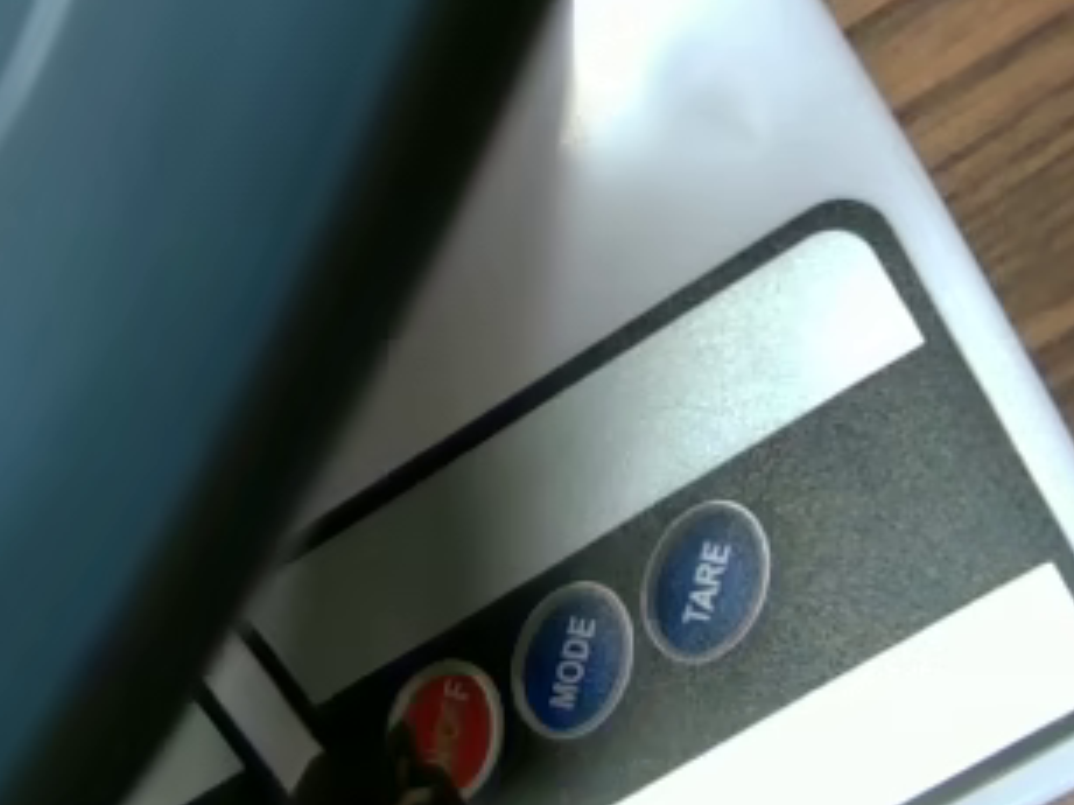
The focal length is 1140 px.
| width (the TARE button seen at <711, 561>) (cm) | 1 |
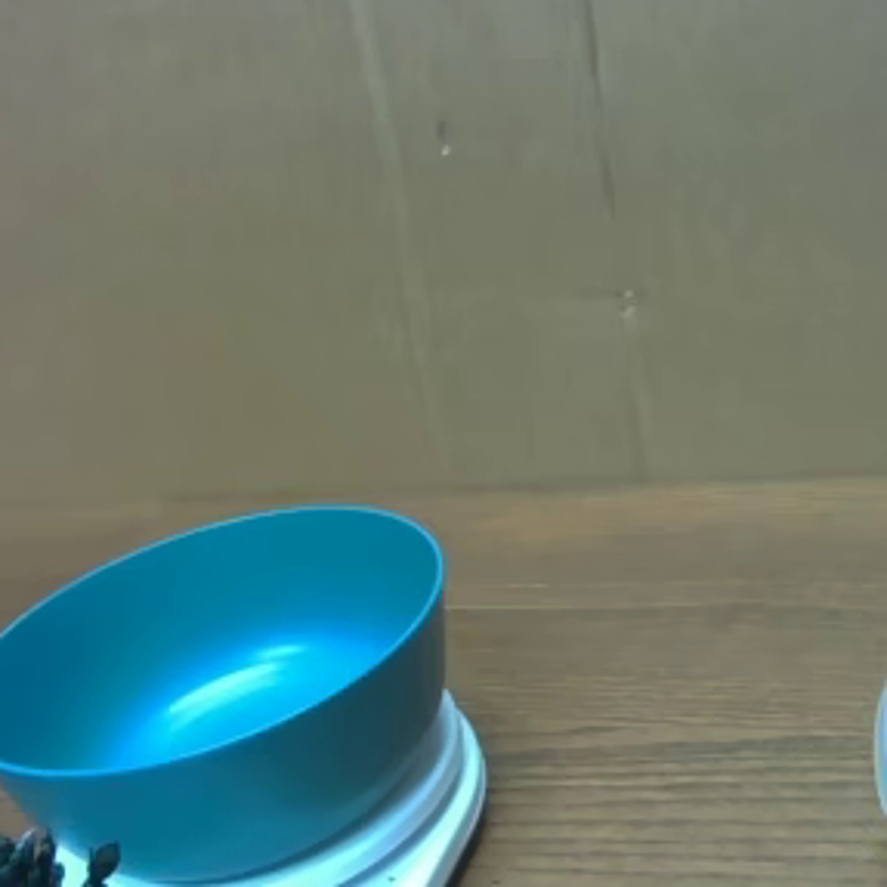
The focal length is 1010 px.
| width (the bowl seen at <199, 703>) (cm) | 14 |
